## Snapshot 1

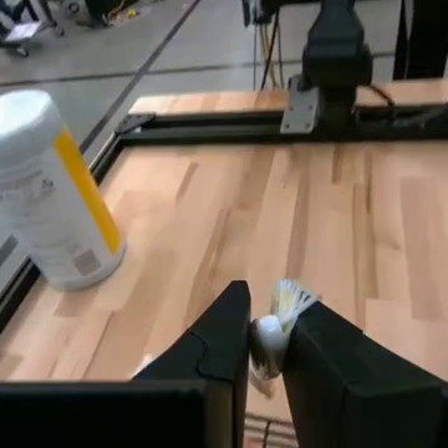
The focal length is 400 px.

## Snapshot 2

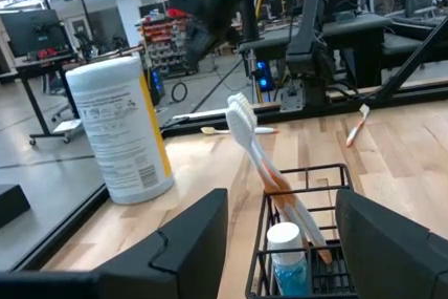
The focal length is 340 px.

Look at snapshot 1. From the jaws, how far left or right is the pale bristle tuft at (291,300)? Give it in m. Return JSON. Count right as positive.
{"right_m": 0.005}
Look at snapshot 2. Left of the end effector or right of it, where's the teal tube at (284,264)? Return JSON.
{"result": "right"}
